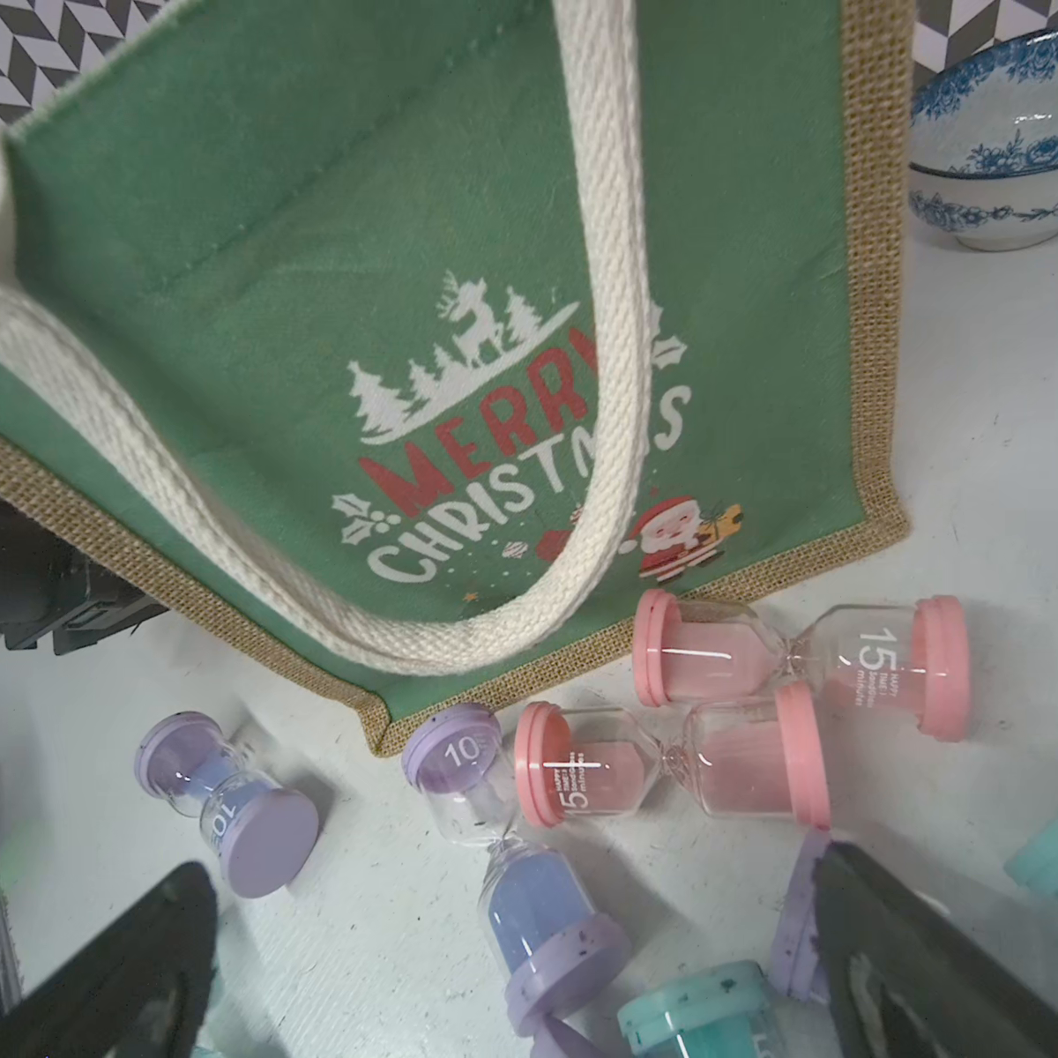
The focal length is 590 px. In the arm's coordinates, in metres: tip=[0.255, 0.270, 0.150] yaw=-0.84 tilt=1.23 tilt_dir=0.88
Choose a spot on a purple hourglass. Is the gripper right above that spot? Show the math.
Purple hourglass: pixel (503, 852)
Where the gripper would land: (623, 993)
Error right in the image ≈ -0.040 m
Error up in the image ≈ 0.044 m
Image right, in the arm's axes = (cos(yaw), sin(yaw)) = (cos(-0.84), sin(-0.84)) = (0.667, -0.745)
Image up, in the arm's axes = (-sin(yaw), cos(yaw)) = (0.745, 0.667)
Move = error right × image right + error up × image up = -0.040 × (0.667, -0.745) + 0.044 × (0.745, 0.667) = (0.006, 0.059) m
Goal = tip + move = (0.255, 0.270) + (0.006, 0.059) = (0.261, 0.329) m
Length of the move = √(0.006² + 0.059²) = 0.059 m
Lined up (within 0.02 m)? 0.059 ≥ 0.02, so no
